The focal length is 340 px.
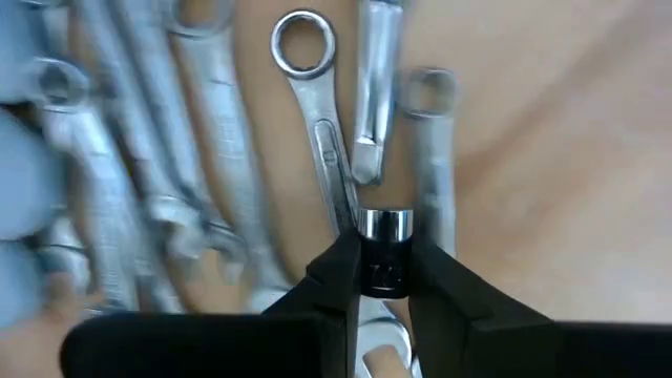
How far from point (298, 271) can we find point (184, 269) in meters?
0.039

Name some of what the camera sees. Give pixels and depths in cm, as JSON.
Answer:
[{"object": "wrenches", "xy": [189, 180], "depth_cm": 10.7}]

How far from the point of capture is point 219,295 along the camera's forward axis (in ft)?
0.388

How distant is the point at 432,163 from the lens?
108mm

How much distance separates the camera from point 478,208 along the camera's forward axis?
11.1 cm

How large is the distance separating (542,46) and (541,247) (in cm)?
6.3

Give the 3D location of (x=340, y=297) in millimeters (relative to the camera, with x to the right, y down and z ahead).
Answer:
(0, 20, 65)

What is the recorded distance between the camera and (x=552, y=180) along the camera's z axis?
10.8cm

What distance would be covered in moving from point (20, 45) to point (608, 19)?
172mm

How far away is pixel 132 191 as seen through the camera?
107mm

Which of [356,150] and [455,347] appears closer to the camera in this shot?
[455,347]

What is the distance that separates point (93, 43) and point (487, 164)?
0.126 m

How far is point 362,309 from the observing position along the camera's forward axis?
113mm

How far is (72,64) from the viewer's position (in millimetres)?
100

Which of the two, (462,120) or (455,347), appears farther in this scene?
(462,120)

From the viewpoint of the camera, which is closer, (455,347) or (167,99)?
(455,347)

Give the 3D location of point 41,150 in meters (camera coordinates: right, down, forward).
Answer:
(-0.092, -0.013, 0.104)

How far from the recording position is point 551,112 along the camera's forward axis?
105 mm
